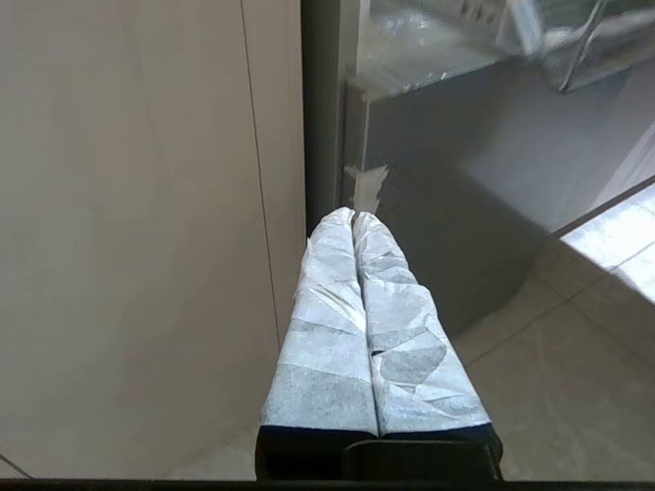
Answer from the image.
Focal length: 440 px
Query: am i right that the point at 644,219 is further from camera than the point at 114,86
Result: yes
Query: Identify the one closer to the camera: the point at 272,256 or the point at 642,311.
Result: It looks like the point at 272,256 is nearer.
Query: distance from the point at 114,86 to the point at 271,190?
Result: Around 24.7cm, point to point.
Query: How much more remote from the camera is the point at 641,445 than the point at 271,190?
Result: The gap is 39.2cm.
